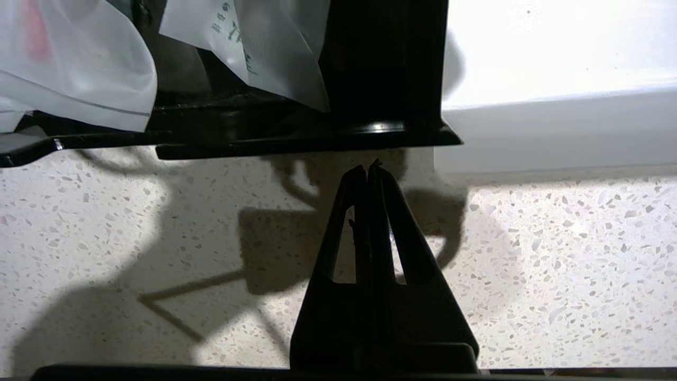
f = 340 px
### Is the spot at pixel (605, 175) nearer the camera than the spot at pixel (38, 123), or is it the reverse?
The spot at pixel (38, 123)

### How distant is the spot at pixel (38, 123) from the spot at pixel (457, 255)? Roughly is fine.
19 centimetres

### Which is nearer to us in this shot, the spot at pixel (622, 258) or the spot at pixel (42, 112)?
The spot at pixel (42, 112)

### How far is the spot at pixel (629, 65) from where the picture was taken? Roughly is fine.
25 centimetres

### Which is further off, the spot at pixel (219, 356) or the spot at pixel (457, 255)?
The spot at pixel (219, 356)

